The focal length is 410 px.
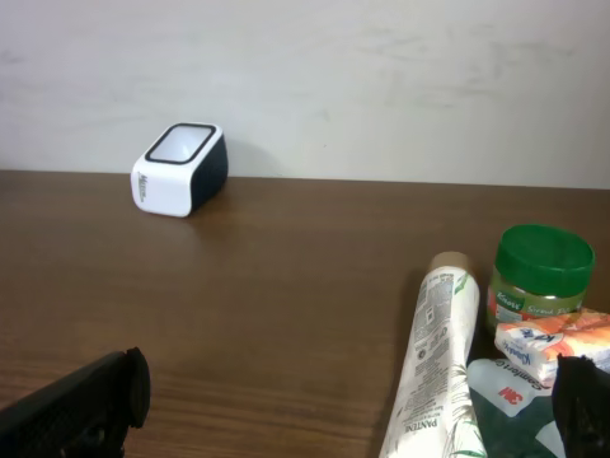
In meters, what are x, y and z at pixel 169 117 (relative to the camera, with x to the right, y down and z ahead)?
(-0.200, -0.166, 0.633)

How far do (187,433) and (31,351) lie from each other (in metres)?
0.166

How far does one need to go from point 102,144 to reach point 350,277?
1.584 feet

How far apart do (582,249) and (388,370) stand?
0.168 metres

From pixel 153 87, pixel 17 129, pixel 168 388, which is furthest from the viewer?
pixel 17 129

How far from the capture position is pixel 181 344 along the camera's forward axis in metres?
0.347

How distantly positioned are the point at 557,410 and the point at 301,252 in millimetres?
378

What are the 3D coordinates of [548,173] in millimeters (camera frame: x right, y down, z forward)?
(358, -81, 576)

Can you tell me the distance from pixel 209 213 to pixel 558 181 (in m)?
0.503

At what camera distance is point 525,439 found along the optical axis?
0.201 meters

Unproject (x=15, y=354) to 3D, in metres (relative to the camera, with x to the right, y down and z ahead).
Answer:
(-0.231, 0.101, 0.350)

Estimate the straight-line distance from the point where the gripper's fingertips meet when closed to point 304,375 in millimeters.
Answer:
228

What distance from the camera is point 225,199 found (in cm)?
59.2

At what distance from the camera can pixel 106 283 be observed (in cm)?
43.0

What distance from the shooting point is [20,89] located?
65.1 cm

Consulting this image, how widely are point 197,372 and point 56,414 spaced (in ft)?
0.851

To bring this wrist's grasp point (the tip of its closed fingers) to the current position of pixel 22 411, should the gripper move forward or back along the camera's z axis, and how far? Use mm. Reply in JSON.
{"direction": "back", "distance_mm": 24}

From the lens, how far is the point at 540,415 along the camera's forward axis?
211 millimetres

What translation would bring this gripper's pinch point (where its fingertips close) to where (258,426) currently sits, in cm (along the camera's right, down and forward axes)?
(-3.8, 9.6, 18.0)

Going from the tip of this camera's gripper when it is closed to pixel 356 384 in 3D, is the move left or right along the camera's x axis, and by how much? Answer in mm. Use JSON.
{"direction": "right", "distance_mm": 30}

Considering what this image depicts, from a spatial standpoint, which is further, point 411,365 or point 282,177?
point 282,177

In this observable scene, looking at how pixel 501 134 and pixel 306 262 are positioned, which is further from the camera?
pixel 501 134

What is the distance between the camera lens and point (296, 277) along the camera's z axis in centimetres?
41.8

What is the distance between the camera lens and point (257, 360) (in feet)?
1.068

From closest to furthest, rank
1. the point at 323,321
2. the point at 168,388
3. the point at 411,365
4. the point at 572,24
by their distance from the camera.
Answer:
the point at 411,365 → the point at 168,388 → the point at 323,321 → the point at 572,24

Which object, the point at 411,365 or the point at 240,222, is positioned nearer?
the point at 411,365

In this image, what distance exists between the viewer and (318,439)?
0.263 meters
